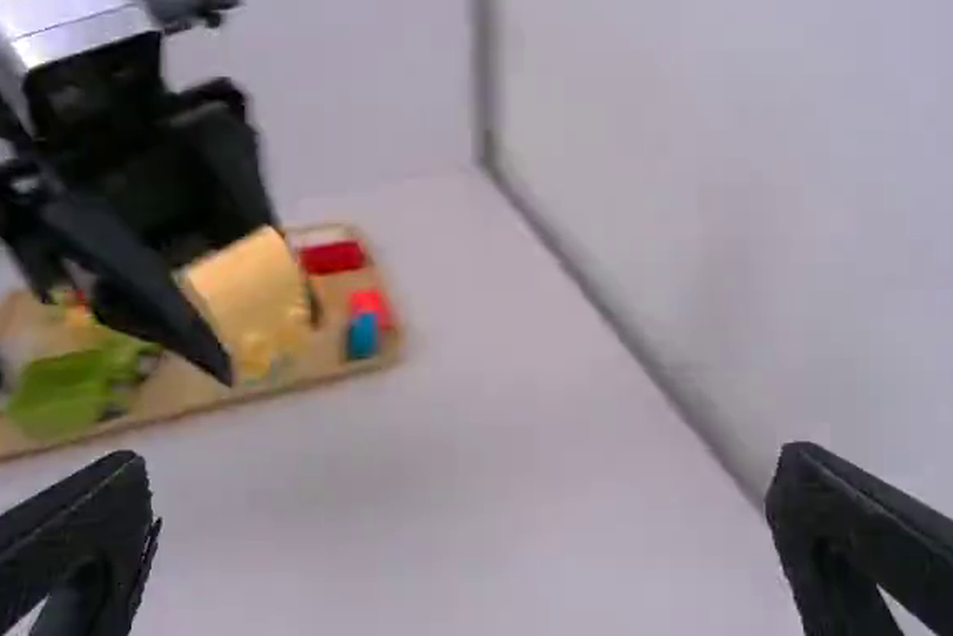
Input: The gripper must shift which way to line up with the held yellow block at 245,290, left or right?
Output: Left.
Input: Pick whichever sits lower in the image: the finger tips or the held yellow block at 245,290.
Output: The finger tips.
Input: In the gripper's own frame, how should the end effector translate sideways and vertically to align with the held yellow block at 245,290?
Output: 2.8 inches to the left, 1.4 inches down.
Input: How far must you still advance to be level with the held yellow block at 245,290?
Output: 4.6 inches.
